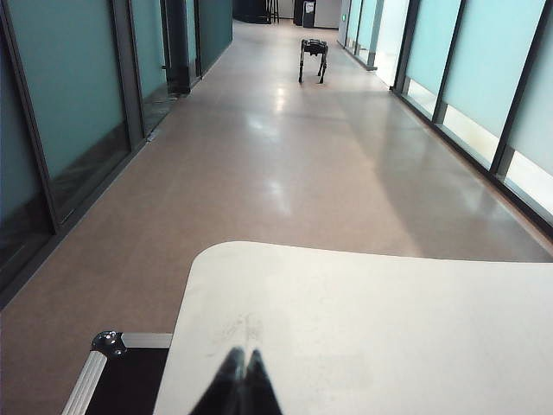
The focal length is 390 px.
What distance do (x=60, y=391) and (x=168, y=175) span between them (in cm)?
145.0

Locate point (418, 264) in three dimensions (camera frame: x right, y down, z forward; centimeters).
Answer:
(14.0, 5.9, 40.8)

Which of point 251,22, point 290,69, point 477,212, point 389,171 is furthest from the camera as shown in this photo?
point 251,22

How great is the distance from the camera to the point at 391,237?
6.260 feet

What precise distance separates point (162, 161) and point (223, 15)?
3910 mm

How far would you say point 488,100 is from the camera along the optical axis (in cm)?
265.8

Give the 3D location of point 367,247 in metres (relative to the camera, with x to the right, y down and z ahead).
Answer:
(0.389, 0.182, 1.820)

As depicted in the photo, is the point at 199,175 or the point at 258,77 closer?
the point at 199,175

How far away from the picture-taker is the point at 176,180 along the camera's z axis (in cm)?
232.5

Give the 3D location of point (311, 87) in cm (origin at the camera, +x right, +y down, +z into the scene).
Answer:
(32.9, -143.5, 466.3)

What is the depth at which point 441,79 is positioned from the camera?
3383 mm

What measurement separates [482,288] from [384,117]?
11.768 feet

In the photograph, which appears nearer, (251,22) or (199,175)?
(199,175)

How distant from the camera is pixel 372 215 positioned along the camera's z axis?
6.828 ft

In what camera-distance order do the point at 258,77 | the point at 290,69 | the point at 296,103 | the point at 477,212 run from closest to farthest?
the point at 477,212 → the point at 296,103 → the point at 258,77 → the point at 290,69

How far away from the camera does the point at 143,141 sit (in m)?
2.75

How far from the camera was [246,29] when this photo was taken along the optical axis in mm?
7435

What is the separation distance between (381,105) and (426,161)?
154.0 centimetres

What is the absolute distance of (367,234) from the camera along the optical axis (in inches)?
75.60

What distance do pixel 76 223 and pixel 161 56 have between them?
1.85 m

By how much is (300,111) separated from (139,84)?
5.251 feet

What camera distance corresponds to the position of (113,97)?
225.6cm

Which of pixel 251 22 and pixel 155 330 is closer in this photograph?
pixel 155 330
